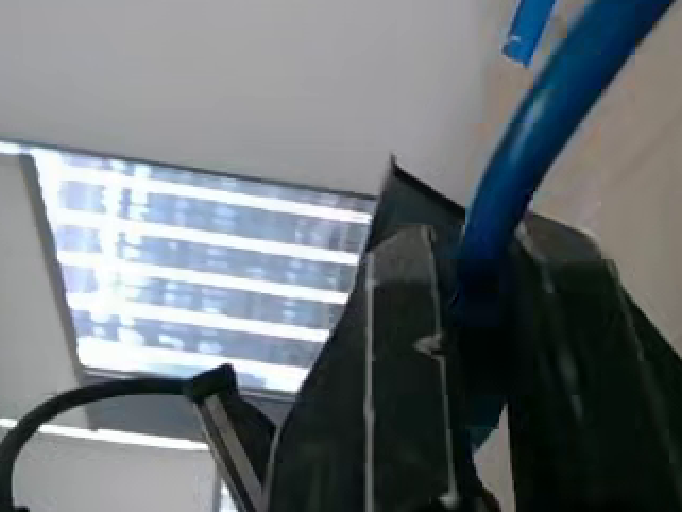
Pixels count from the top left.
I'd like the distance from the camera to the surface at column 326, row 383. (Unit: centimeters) 7.1 cm.
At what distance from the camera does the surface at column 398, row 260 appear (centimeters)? 8.1 cm.
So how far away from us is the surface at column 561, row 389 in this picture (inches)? 2.6 in.
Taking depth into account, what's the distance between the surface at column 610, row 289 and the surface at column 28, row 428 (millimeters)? 237 mm.
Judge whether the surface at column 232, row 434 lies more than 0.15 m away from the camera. Yes.
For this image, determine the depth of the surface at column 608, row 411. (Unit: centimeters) 6.4 cm.
